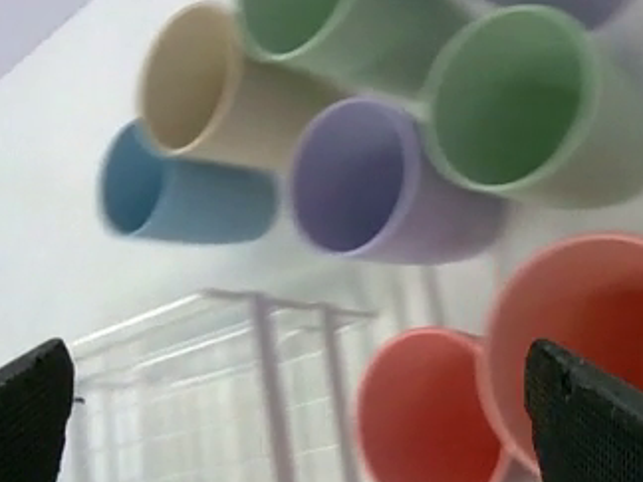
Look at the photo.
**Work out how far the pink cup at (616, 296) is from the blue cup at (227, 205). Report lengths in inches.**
10.5 inches

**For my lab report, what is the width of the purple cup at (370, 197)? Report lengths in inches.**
3.9 inches

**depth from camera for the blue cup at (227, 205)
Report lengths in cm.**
50.8 centimeters

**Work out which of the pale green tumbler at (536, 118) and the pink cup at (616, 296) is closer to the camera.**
the pink cup

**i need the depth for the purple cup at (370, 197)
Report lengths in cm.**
43.0 centimeters

